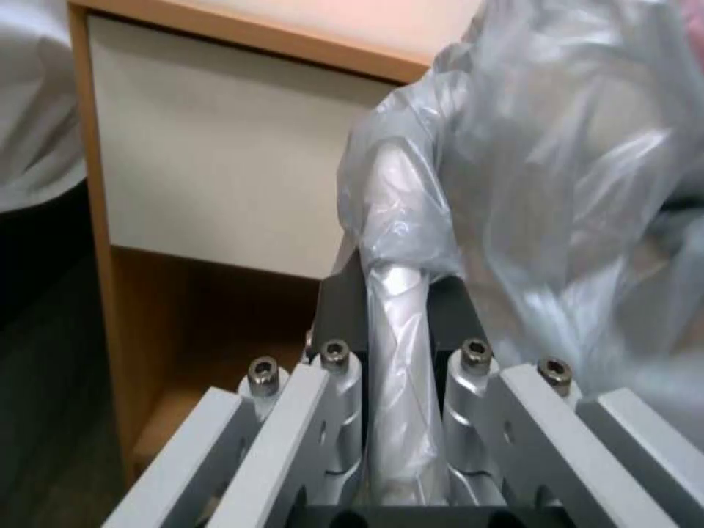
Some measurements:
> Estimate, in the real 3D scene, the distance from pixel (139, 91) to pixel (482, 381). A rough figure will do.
Approx. 30cm.
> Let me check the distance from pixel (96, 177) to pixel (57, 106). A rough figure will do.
Approx. 8cm.
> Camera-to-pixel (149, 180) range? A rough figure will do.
Approx. 30cm.
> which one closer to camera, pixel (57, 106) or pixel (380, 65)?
Pixel (380, 65).
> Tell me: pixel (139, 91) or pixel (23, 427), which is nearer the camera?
Pixel (139, 91).
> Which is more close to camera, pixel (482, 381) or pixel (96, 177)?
Pixel (482, 381).
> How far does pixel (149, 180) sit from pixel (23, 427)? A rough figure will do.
Approx. 33cm.
